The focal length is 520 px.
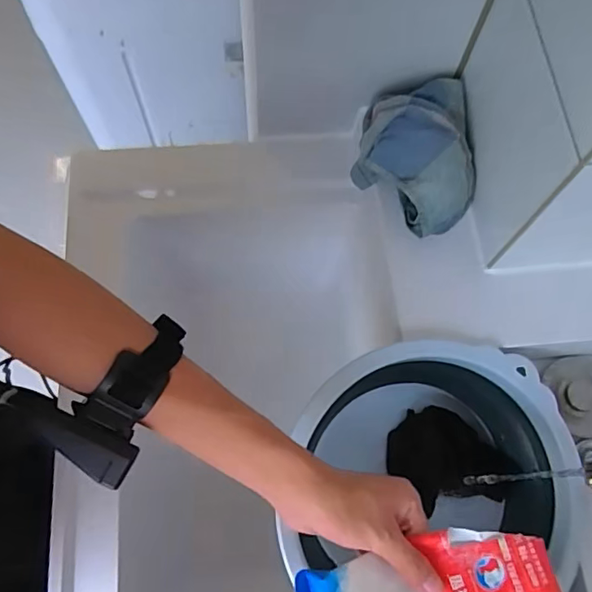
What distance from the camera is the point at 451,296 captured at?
0.757 m

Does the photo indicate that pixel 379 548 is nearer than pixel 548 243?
Yes

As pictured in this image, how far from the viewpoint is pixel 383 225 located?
67.4 centimetres

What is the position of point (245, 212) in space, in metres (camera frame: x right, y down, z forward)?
(-0.062, -0.103, 0.651)

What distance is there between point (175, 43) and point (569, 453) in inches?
32.73

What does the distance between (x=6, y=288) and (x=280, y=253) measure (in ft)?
1.457

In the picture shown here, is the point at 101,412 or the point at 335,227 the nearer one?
the point at 101,412

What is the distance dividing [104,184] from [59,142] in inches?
63.33

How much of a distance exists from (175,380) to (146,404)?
2.3 cm

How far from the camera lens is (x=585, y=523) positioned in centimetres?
50.6

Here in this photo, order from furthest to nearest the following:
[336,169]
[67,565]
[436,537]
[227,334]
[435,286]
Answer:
1. [227,334]
2. [435,286]
3. [336,169]
4. [67,565]
5. [436,537]

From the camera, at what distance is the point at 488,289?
0.740m

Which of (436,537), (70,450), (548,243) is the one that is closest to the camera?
(70,450)

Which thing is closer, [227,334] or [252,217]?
[252,217]

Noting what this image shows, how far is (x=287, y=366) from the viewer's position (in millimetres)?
867

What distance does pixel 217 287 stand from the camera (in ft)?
2.544

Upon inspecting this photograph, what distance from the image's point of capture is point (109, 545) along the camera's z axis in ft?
1.551

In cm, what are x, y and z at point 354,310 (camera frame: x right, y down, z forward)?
(9.0, 2.3, 80.3)

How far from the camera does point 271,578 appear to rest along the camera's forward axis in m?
0.607

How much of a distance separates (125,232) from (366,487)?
46.2 cm

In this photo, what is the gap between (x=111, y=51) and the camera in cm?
89.5

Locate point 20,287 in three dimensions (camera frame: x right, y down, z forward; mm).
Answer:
(-161, -5, 310)

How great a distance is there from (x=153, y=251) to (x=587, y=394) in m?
0.550
